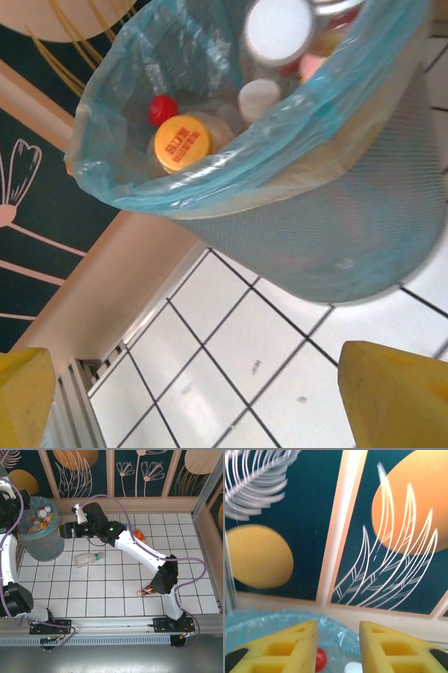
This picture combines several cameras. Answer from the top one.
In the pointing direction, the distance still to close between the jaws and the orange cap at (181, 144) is 12.1 centimeters.
